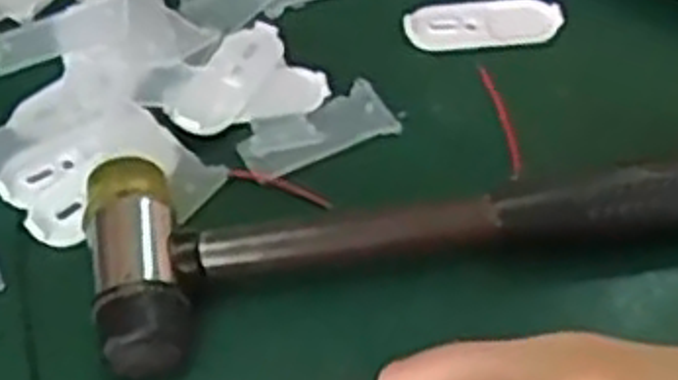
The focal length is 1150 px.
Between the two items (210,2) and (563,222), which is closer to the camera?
(563,222)

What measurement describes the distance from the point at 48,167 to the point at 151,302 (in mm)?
75

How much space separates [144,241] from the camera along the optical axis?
299mm

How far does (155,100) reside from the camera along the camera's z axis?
35.0 cm

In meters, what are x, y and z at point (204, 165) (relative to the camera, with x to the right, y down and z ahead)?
(-0.039, -0.007, 0.336)

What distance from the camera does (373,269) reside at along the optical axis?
0.314 m

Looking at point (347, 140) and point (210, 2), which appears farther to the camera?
point (210, 2)

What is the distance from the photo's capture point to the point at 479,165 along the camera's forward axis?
347 millimetres

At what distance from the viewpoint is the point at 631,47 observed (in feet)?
1.243

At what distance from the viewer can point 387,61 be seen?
1.205 feet

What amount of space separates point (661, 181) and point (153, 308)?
5.56 inches

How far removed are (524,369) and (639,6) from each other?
175 millimetres

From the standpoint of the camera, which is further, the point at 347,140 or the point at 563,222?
the point at 347,140

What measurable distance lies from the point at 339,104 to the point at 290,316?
7.8cm

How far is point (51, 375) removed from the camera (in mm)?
301

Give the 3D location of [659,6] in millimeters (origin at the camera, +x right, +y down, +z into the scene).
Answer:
(105, -60, 382)

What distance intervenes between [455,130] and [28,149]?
12.9cm

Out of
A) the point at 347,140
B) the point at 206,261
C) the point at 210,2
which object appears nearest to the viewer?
the point at 206,261

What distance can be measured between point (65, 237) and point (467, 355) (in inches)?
5.01

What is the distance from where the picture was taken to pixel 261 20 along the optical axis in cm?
37.6

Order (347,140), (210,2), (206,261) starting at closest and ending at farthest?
(206,261) → (347,140) → (210,2)

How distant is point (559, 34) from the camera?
0.376m

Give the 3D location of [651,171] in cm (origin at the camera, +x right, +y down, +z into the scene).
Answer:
(8.6, -0.5, 31.7)
